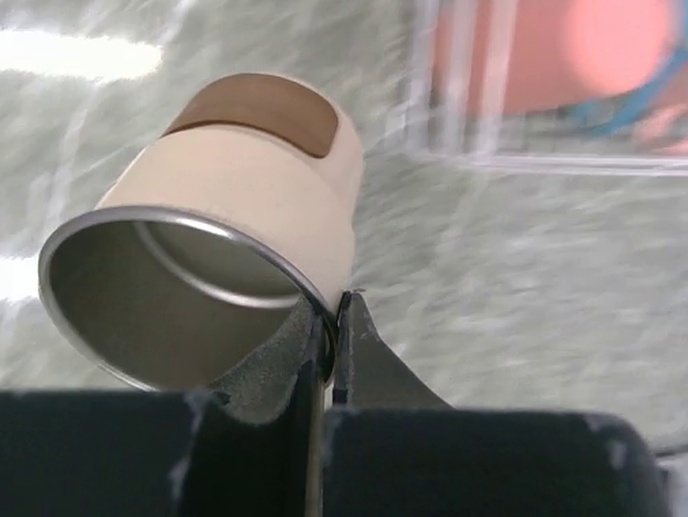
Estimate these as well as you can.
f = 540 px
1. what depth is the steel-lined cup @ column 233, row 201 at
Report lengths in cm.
11.6 cm
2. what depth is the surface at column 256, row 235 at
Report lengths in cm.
11.3 cm
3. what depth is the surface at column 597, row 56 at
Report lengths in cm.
24.6 cm
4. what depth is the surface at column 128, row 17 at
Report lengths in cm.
34.1 cm
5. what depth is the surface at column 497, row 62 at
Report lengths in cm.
28.3 cm
